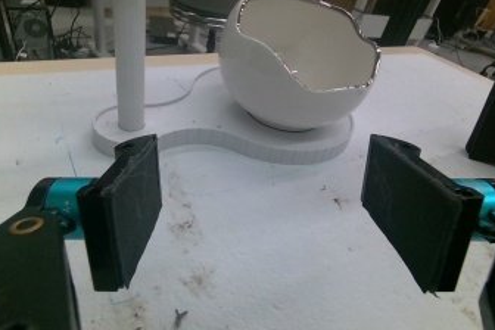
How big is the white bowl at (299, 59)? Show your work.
True size ≈ 12.2 cm
Edge pixels: (231, 13), (356, 105)
Size in the image = √((356 − 231)² + (105 − 13)²) = 155 px
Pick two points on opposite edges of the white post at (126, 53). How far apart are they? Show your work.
True size ≈ 1.8 cm
Edge pixels: (115, 53), (143, 53)
Size in the image = 143 − 115 = 28 px
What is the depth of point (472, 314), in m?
0.189
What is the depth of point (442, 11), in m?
3.384
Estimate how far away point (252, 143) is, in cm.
26.6
